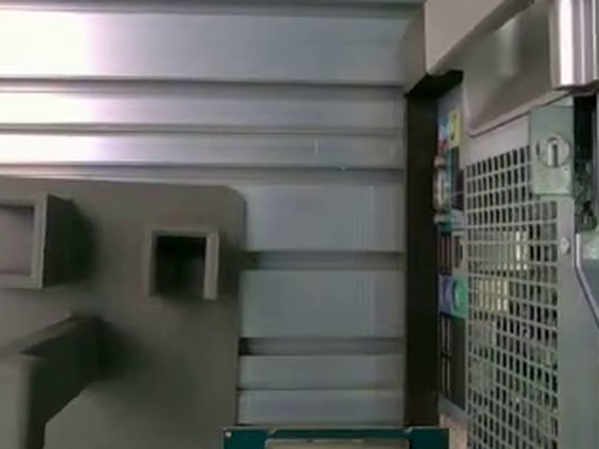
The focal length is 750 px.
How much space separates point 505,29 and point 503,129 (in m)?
0.03

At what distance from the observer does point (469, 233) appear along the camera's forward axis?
11.60 inches

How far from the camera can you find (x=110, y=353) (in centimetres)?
33.8

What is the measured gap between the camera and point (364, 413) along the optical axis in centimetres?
35.1

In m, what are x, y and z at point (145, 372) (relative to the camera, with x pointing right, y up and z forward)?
(-0.070, -0.067, 0.338)

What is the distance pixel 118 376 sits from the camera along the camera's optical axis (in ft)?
1.11

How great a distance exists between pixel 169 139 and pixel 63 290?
0.08 meters

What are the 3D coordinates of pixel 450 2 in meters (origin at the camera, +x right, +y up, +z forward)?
(0.053, 0.078, 0.265)

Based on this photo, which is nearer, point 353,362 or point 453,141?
point 453,141

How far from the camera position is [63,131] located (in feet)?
1.13

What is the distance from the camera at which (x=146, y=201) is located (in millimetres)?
341

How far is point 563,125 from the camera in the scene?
7.95 inches

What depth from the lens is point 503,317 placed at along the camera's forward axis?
25.7cm

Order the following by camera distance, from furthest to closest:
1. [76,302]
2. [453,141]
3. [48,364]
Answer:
[76,302] → [453,141] → [48,364]

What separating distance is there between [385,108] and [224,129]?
0.251 feet

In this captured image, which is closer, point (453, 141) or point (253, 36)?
point (453, 141)

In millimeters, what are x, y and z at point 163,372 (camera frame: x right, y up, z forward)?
(-61, -67, 339)

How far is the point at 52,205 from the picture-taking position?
307 millimetres

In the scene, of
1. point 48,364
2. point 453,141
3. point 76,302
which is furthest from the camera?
point 76,302

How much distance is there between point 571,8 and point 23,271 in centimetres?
25.0

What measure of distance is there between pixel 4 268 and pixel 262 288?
0.12 m

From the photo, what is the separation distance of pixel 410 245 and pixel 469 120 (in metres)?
0.07
